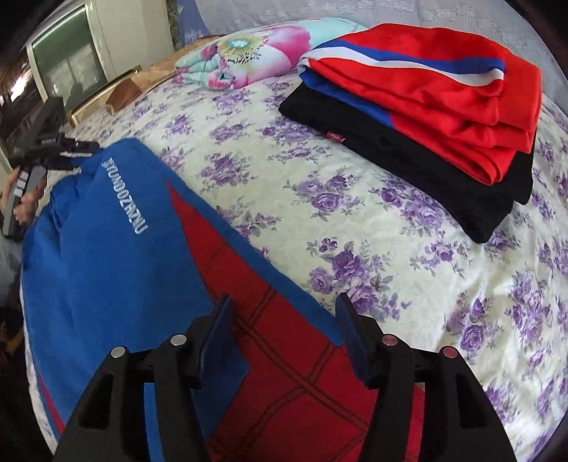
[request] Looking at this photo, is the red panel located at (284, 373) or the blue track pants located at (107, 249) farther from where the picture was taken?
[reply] The blue track pants
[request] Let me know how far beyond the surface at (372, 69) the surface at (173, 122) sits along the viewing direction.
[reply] 12.4 cm
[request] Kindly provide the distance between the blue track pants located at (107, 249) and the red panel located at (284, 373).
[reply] 17.1 cm
